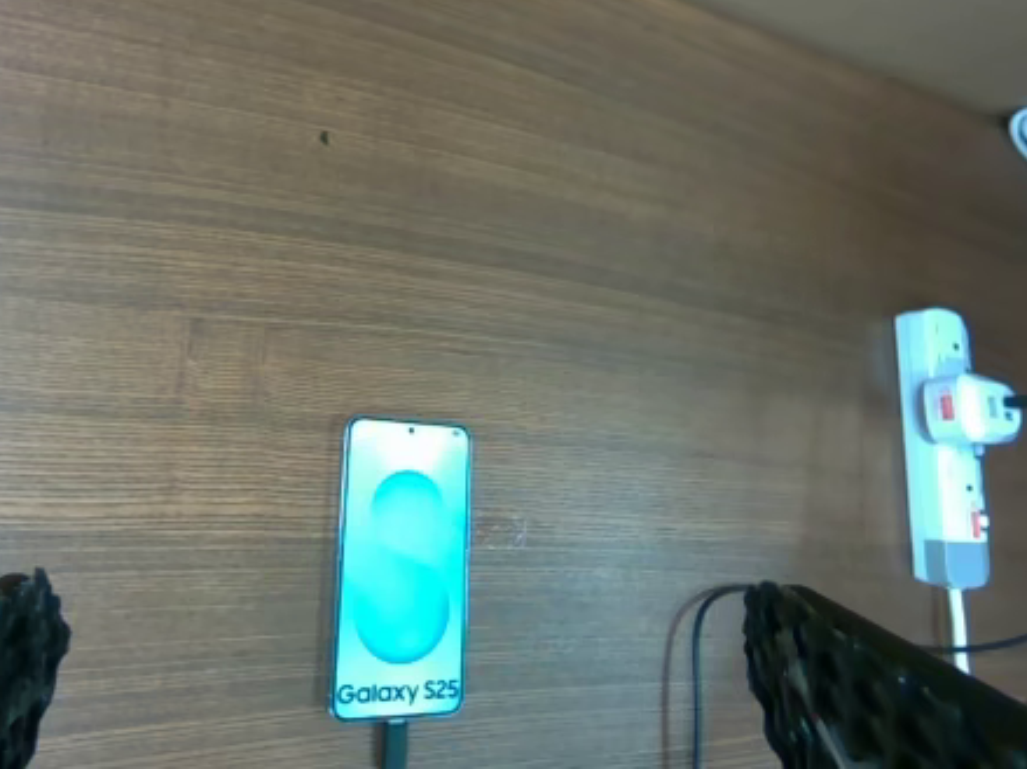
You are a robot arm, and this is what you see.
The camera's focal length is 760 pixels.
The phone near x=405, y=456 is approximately 0.068 m in width.
